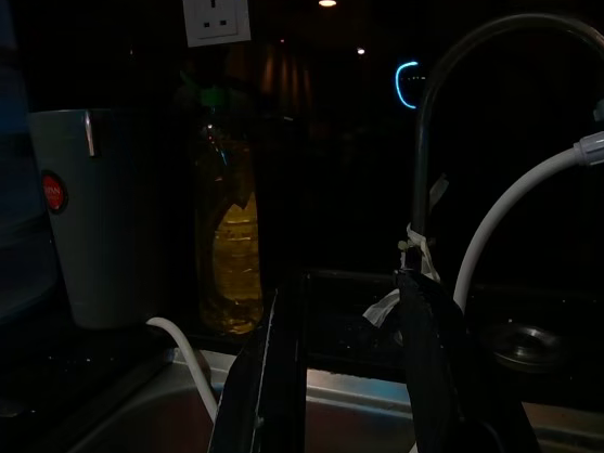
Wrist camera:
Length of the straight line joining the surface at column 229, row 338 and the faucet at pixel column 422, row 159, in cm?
About 27.9 centimeters.
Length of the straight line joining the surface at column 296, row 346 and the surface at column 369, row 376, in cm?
About 36.3 centimeters.
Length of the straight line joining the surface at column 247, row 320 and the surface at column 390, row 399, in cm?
About 17.6 centimeters.
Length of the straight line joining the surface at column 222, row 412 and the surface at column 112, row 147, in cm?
About 43.3 centimeters.
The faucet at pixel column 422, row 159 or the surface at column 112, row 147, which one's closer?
The faucet at pixel column 422, row 159.
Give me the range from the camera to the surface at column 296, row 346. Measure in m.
About 0.078 meters.
